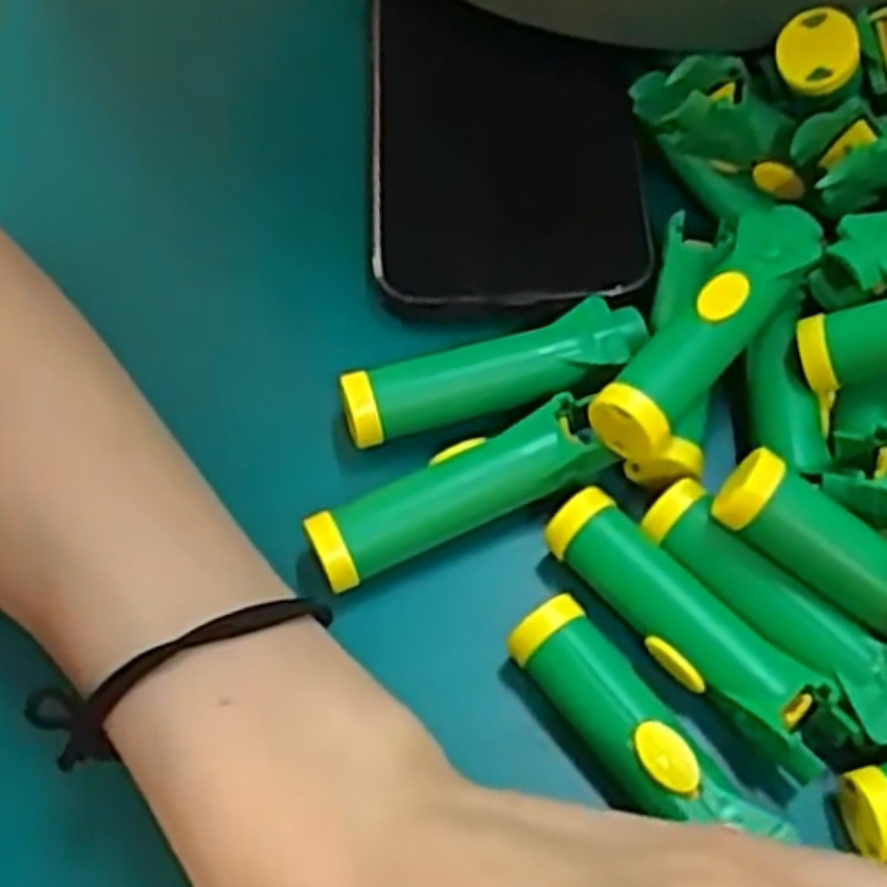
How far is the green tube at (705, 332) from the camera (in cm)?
26.7
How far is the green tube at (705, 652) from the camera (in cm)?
24.7
